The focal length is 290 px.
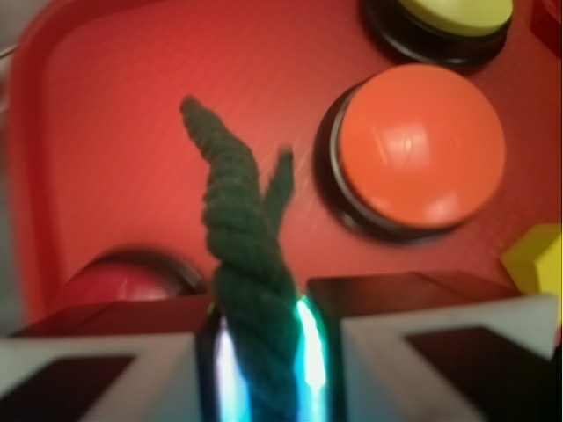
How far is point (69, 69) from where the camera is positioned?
158mm

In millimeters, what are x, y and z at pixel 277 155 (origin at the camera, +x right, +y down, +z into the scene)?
(5, -31, 148)

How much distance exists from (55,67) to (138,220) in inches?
4.19

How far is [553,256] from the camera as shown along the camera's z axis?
11.8 centimetres

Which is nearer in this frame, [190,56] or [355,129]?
[355,129]

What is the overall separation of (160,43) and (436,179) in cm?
15.7

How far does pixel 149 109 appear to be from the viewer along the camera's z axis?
0.154 metres

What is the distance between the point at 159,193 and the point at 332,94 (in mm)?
104

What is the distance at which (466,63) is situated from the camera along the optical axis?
0.135 meters

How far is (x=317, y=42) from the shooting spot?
0.151 metres

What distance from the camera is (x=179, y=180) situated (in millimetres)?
151

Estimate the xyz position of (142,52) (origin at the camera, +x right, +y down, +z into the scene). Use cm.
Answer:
(-7.0, -9.1, 15.6)

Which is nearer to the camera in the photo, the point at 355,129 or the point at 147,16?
the point at 355,129

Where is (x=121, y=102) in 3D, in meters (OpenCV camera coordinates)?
(-0.080, -0.062, 0.155)

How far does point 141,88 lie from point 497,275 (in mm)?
212

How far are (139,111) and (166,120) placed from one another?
1.7 cm

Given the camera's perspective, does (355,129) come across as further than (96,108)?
No

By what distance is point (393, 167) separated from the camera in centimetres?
11.0

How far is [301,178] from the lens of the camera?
0.147 m

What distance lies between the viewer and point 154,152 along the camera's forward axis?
0.153 m

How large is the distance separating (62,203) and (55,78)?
0.074 meters
